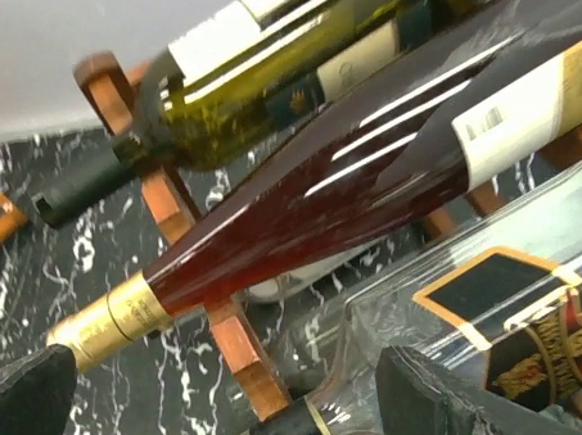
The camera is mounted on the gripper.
Name the side of the red wine bottle near column 513, row 77 where the dark green wine bottle near column 301, row 39 isn't, left or right.
right
To move the red wine bottle near column 513, row 77 to the centre of the picture, should it be slid left or right?
left
